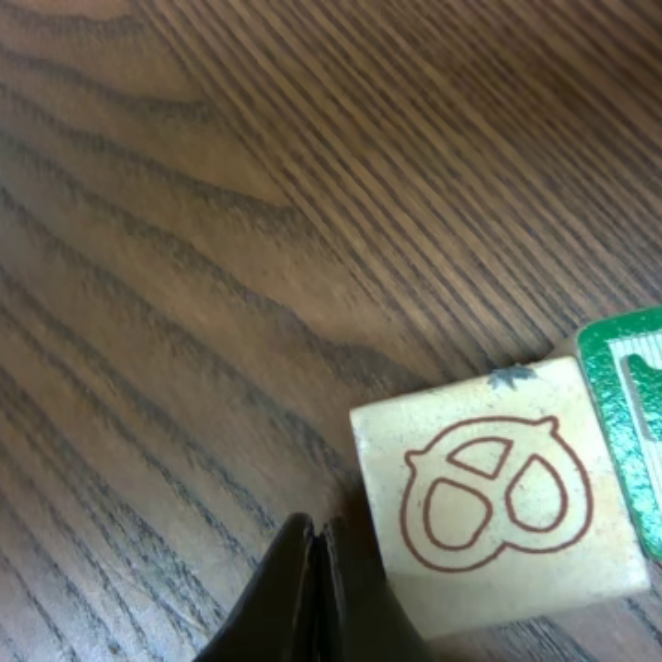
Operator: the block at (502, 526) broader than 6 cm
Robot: no
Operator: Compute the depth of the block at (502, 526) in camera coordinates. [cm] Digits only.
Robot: 7.2
